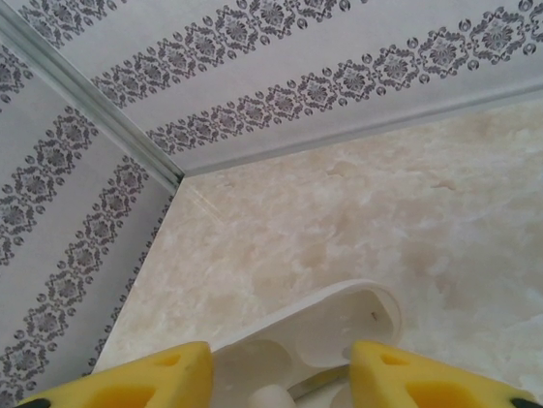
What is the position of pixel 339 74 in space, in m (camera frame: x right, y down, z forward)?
(0.096, -0.183, 0.542)

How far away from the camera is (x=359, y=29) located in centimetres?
48.2

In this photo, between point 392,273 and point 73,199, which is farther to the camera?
point 73,199

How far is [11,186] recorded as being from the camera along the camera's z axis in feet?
1.95

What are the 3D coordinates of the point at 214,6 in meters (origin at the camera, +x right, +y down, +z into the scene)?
(-0.076, -0.261, 0.510)

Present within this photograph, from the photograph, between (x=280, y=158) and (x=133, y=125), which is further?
(x=133, y=125)

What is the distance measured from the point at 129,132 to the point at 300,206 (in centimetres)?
40.9

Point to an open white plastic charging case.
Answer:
[355,313]

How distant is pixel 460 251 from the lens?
1.270 ft

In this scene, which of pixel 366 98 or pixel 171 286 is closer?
pixel 366 98

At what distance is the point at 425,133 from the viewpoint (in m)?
0.51

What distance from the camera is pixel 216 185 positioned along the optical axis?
0.71 metres

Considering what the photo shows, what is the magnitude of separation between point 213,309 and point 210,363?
0.45 m

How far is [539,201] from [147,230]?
0.67 metres

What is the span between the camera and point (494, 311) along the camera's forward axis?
0.34m

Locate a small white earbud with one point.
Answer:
[273, 405]

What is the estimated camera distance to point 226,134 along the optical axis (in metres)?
0.71

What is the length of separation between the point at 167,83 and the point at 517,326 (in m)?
0.59

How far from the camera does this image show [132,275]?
2.456 feet
